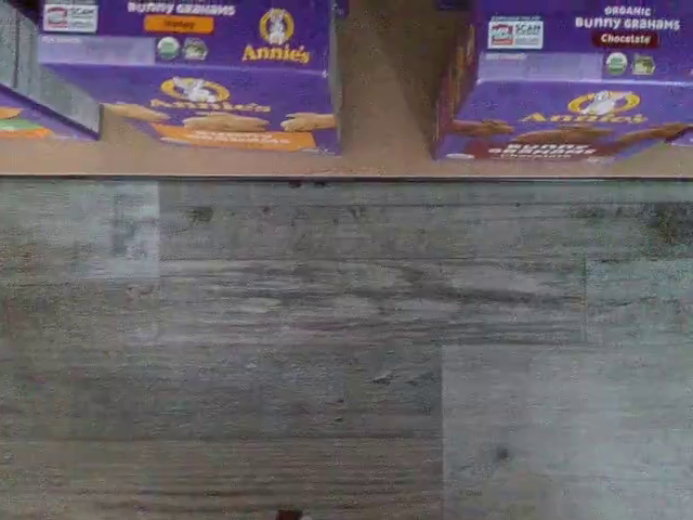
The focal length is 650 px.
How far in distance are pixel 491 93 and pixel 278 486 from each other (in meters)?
0.393

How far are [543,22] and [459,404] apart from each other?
0.353 metres

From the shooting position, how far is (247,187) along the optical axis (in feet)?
1.887

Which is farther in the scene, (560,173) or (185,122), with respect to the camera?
(560,173)

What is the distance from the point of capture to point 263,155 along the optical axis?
0.505m

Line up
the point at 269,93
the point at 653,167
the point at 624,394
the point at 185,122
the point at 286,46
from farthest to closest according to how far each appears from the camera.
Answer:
the point at 624,394 > the point at 653,167 > the point at 185,122 > the point at 269,93 > the point at 286,46

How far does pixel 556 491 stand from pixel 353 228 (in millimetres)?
287

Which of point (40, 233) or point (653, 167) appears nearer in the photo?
point (653, 167)

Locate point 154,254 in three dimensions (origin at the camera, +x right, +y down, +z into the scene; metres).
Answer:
(-0.177, -0.016, 0.575)

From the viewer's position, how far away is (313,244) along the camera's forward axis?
573 millimetres

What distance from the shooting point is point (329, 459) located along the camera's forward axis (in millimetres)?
570

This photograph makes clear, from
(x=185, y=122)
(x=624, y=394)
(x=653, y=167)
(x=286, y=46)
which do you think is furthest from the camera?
(x=624, y=394)

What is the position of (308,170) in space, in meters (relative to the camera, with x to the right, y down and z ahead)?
(-0.037, -0.079, 0.507)

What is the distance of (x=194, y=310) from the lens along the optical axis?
0.573 metres

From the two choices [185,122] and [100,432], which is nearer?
[185,122]

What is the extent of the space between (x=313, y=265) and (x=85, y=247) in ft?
0.658

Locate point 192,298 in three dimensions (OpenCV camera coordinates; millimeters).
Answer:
(-144, 23, 573)

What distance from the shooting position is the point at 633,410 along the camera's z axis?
0.567 m

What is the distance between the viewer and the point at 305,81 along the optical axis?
1.040 ft

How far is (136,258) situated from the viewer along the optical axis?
1.885ft

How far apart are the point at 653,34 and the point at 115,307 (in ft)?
1.519

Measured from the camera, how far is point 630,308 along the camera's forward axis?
0.569 metres

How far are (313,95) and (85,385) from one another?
369 mm
